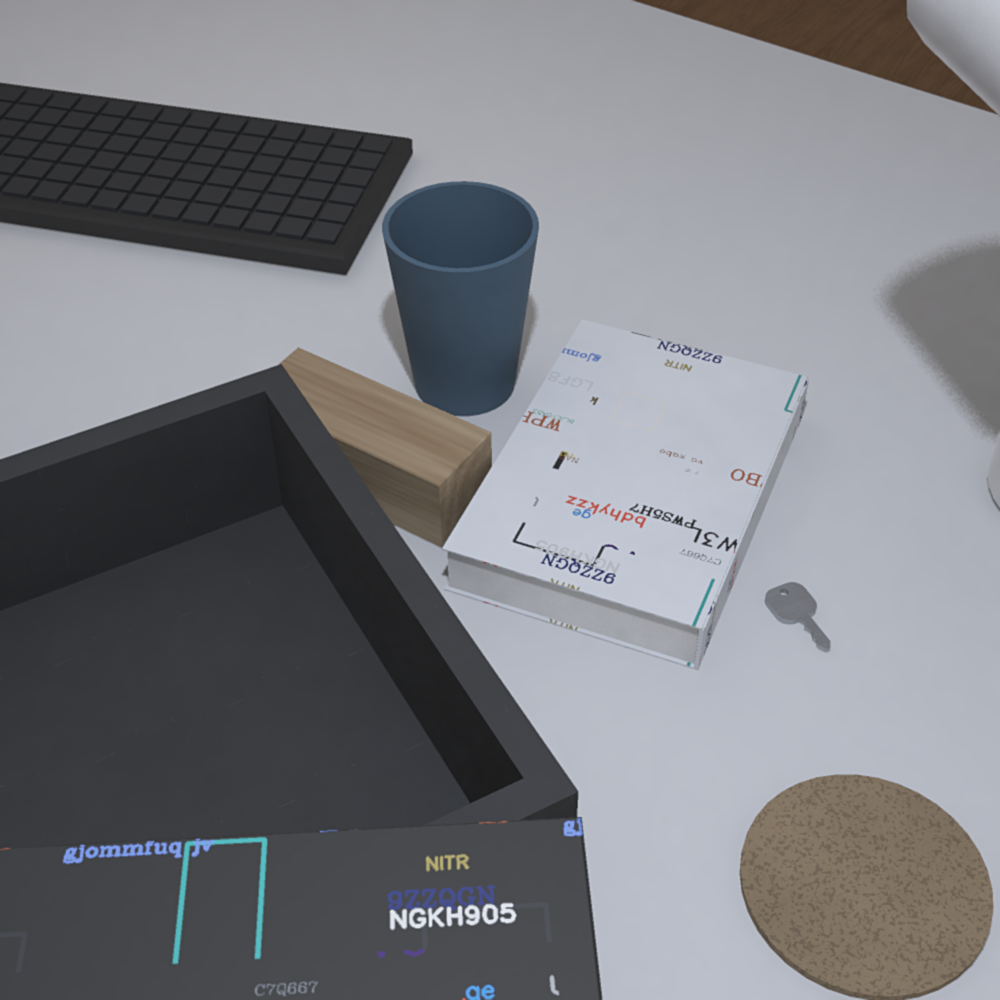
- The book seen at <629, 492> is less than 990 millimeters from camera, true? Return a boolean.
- True
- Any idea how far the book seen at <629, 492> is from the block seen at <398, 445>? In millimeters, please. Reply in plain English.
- Approximately 108 millimeters.
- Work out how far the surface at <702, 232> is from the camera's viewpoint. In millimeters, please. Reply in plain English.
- Estimated at 865 millimeters.
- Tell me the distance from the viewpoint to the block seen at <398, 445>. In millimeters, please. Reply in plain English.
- 677 millimeters, roughly.
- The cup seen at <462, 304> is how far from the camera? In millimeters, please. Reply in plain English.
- 691 millimeters.
